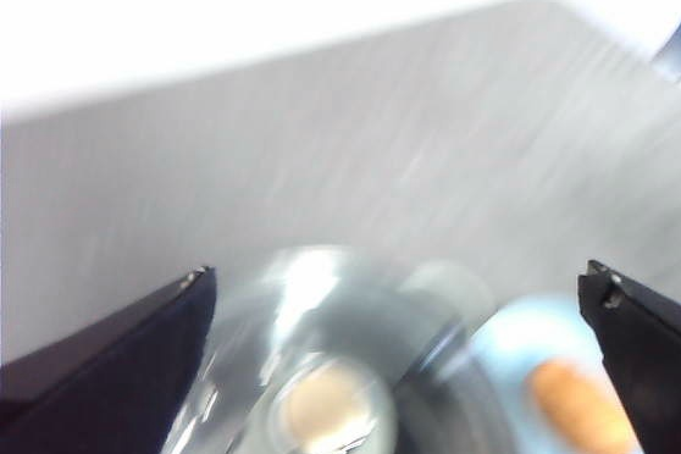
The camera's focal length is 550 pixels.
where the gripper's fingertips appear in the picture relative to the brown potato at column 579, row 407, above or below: above
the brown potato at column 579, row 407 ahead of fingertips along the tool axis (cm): 22.3
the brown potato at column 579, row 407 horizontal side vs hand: right
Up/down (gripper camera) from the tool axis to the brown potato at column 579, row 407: down
